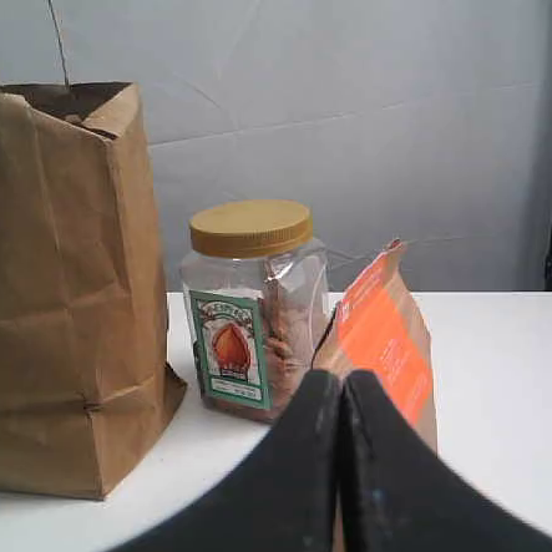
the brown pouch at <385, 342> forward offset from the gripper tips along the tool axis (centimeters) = 19.1
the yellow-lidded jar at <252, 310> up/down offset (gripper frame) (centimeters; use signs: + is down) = 11.3
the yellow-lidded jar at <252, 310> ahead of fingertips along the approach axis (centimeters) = 32.3
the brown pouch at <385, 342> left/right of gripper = right
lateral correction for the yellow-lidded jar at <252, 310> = left
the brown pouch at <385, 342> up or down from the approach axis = down
